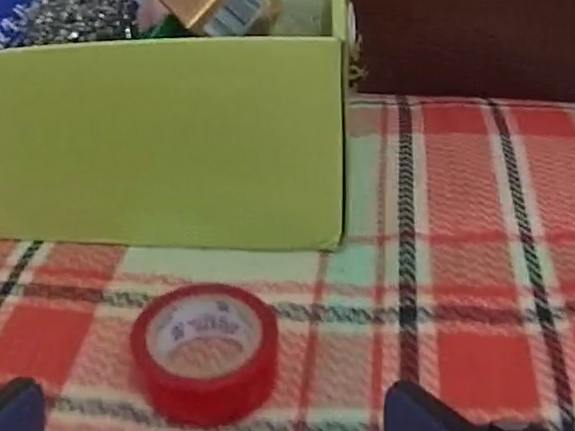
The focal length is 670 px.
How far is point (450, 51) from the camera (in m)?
0.361
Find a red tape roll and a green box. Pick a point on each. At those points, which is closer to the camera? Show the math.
Red tape roll: at (206, 354), depth ≈ 20.5 cm
Green box: at (66, 146), depth ≈ 24.9 cm
Compare the depths: 20.5 < 24.9
Closer: red tape roll
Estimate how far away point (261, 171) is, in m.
0.241
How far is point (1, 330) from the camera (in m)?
0.240
